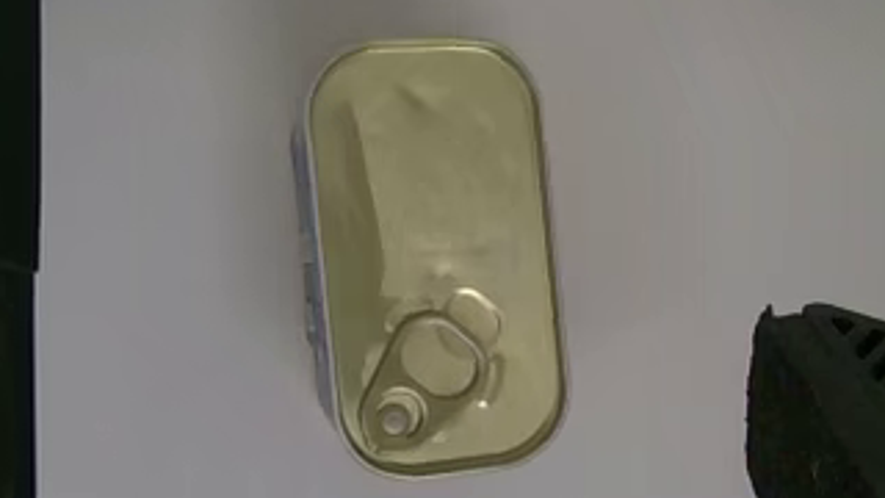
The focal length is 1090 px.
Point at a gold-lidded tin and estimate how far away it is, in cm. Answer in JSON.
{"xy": [421, 175], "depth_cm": 24.8}
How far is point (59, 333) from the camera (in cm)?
27.1
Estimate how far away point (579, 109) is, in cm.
31.2
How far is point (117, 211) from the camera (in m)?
0.276
